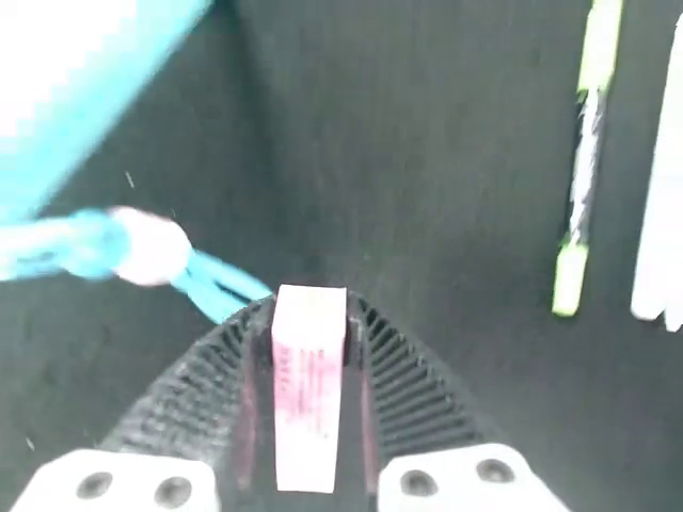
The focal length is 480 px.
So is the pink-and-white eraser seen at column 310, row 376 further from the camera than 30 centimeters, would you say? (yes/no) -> no
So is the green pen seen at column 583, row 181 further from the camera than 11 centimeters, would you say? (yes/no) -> yes
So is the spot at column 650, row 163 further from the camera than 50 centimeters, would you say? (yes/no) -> no
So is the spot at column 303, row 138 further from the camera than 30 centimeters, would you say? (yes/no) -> no
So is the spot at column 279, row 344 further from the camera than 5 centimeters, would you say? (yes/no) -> yes
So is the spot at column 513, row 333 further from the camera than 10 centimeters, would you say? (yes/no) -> yes
